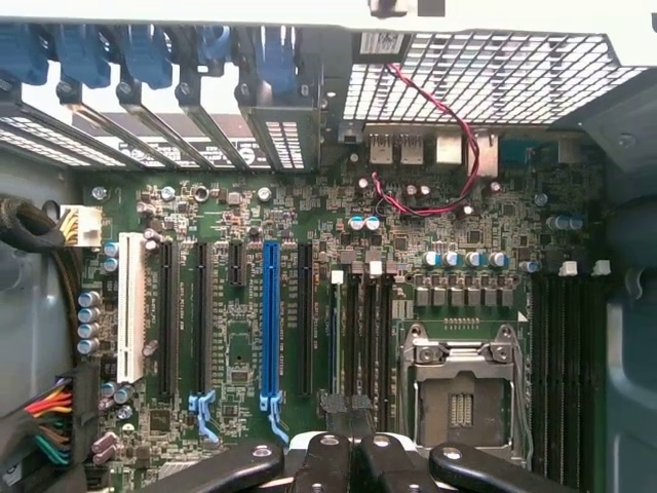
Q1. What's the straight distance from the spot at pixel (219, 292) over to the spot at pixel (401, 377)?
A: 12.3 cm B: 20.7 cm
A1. A: 12.3 cm

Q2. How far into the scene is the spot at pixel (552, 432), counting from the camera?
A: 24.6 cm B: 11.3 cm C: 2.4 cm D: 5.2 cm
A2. A: 24.6 cm

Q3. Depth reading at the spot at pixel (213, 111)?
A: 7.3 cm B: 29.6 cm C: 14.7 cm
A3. C: 14.7 cm

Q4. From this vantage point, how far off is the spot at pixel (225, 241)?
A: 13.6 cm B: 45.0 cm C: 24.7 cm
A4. C: 24.7 cm

